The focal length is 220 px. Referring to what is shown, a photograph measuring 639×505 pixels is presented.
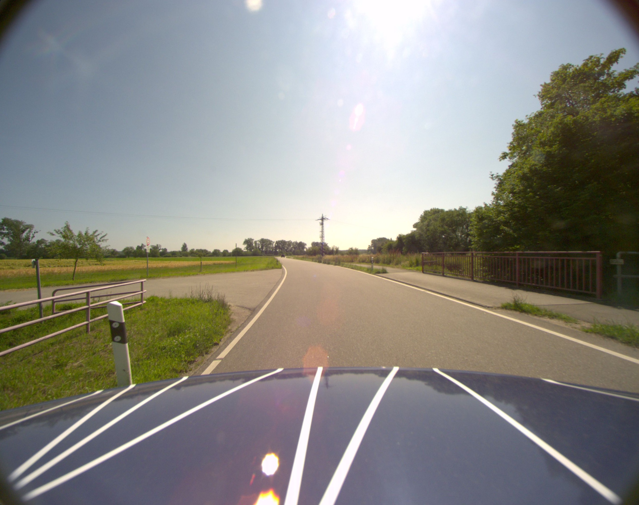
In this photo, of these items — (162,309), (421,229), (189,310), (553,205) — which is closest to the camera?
(189,310)

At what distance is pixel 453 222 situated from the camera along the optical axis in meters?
65.0

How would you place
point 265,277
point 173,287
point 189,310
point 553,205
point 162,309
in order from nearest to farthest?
point 189,310 < point 162,309 < point 553,205 < point 173,287 < point 265,277

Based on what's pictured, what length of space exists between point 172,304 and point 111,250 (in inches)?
679

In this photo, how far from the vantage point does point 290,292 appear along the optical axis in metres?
9.51

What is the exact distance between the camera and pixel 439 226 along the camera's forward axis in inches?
2294

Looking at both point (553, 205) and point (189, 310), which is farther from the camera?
point (553, 205)

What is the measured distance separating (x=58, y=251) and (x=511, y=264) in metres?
27.4

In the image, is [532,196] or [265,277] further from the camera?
[265,277]

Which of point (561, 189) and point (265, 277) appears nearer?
point (561, 189)

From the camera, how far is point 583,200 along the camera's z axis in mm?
6961

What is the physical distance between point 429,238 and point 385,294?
6023 cm

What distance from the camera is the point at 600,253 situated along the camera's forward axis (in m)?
7.78

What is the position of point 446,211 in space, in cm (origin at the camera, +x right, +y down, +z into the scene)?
(3737, -1285, 6664)

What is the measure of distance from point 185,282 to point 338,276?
9.69 metres

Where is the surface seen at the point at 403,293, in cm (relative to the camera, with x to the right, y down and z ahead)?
(304, 142, 825)

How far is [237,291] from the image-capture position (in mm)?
10522

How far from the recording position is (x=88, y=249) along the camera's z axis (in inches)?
662

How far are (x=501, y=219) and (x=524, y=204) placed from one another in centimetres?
126

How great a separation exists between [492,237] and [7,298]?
832 inches

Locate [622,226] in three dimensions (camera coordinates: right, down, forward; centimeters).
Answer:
(932, -87, 694)

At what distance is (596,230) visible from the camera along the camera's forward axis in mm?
7284

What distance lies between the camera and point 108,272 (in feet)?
89.6
